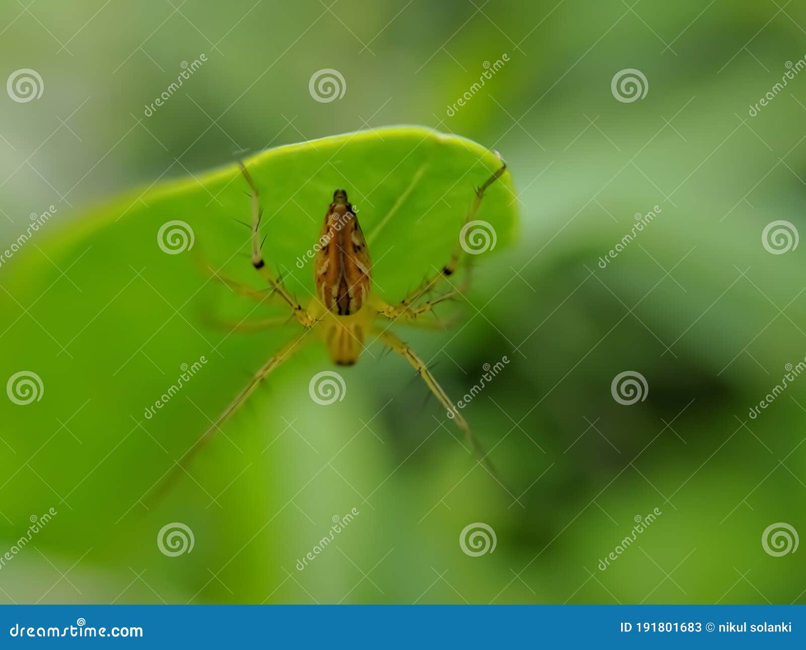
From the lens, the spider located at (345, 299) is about 50 mm away.
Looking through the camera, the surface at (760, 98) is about 58 mm away.
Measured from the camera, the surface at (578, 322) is 60 mm away.
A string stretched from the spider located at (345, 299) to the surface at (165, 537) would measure 15 mm.
